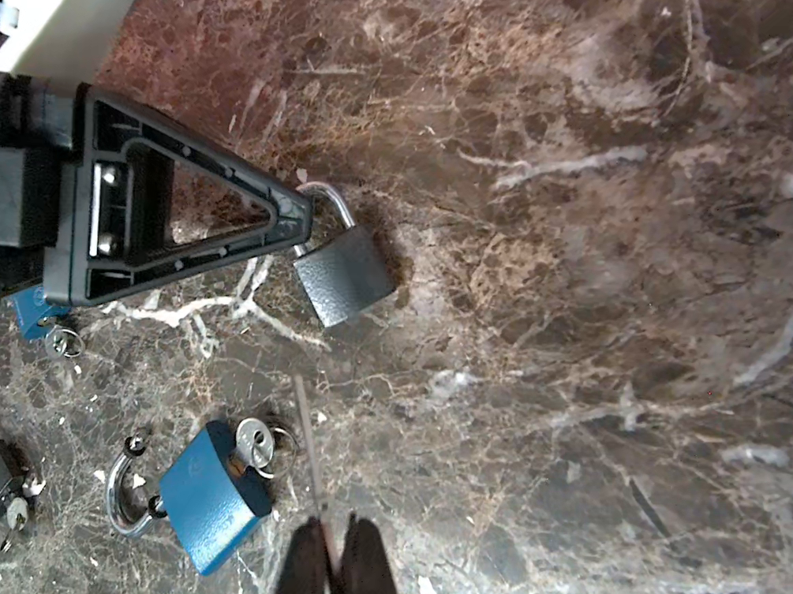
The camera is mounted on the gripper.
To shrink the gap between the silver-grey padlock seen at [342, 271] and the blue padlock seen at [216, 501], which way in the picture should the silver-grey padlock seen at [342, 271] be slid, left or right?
left

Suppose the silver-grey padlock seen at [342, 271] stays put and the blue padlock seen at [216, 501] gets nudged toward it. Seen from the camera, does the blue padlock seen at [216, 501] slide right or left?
right

